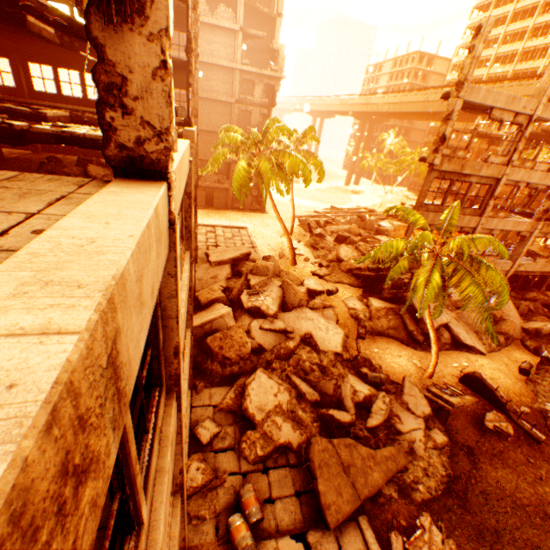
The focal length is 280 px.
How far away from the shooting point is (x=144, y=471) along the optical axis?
2.75m

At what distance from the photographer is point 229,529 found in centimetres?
750

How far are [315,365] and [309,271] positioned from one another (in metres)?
11.0

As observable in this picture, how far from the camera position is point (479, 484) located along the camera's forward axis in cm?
1055

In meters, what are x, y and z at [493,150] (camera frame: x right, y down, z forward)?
(39.49, -22.42, 49.66)

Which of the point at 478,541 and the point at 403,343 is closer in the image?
the point at 478,541

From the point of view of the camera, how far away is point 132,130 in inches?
94.3

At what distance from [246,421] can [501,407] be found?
12.0 metres

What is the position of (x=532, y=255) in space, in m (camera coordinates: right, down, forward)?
(20.85, -1.57, 22.28)

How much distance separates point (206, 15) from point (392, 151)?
64198 mm

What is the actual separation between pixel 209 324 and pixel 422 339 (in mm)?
12575

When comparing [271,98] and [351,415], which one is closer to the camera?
[351,415]

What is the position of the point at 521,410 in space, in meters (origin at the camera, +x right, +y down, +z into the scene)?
(12.05, 6.63, 13.46)

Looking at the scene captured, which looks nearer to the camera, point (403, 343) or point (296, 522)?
point (296, 522)

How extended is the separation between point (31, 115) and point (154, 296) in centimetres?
1264

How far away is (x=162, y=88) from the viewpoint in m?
2.30

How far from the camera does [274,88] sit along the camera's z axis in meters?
31.0

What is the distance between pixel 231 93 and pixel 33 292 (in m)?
35.8

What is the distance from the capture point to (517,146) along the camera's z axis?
49.8ft

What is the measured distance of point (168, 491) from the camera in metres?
3.16

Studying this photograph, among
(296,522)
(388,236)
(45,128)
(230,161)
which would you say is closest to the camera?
(45,128)

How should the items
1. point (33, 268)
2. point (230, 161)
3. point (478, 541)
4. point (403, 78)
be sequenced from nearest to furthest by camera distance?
point (33, 268) < point (478, 541) < point (230, 161) < point (403, 78)

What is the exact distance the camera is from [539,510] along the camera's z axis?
9984 millimetres
